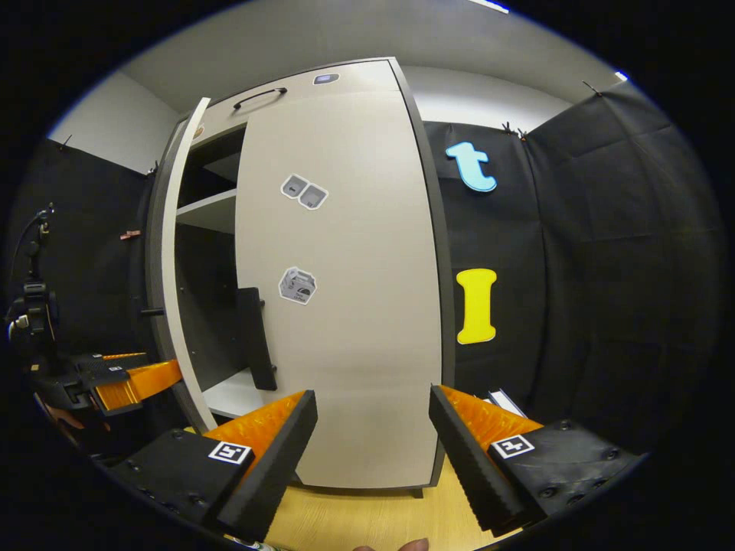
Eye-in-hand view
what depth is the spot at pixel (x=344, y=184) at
28.0 cm.
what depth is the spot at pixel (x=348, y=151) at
28.2 cm.
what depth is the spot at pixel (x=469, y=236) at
85.0 cm.
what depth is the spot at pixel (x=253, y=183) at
28.9 cm.
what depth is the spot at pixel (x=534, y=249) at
82.1 cm.
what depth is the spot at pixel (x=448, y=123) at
89.8 cm.
